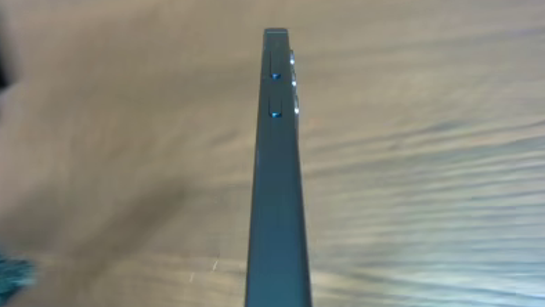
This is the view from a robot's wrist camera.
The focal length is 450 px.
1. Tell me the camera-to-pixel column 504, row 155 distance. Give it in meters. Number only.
0.302
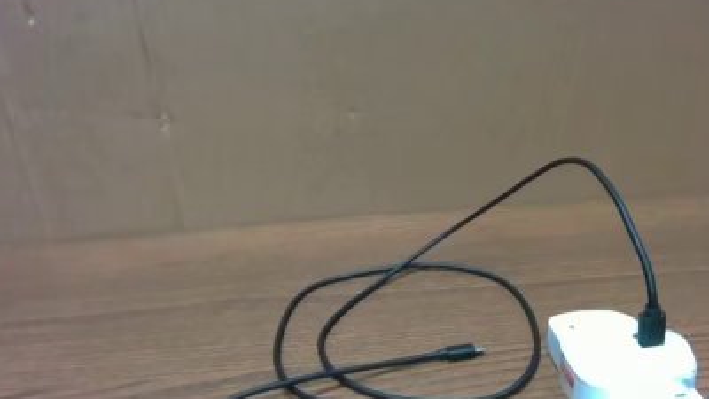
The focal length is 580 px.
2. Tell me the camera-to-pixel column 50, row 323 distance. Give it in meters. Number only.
0.485
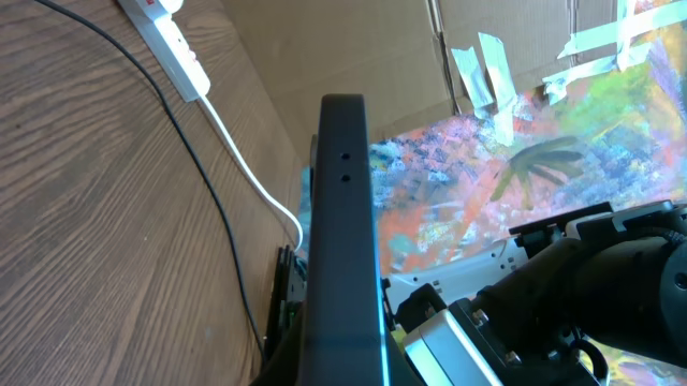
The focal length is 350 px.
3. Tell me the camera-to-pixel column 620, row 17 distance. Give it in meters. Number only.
0.829
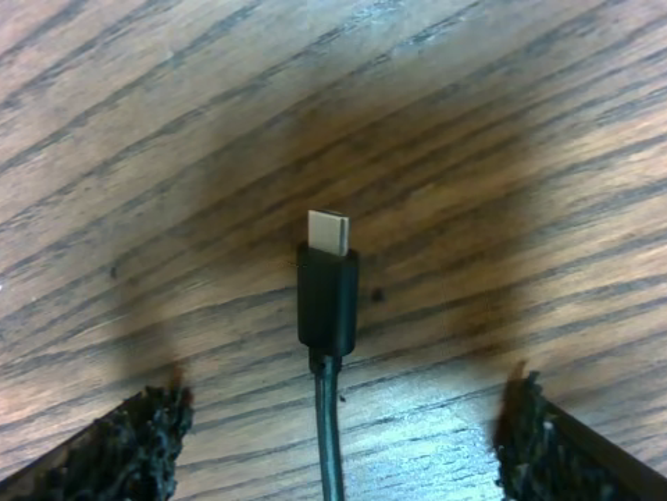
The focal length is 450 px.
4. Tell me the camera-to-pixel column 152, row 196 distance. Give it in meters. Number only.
0.088
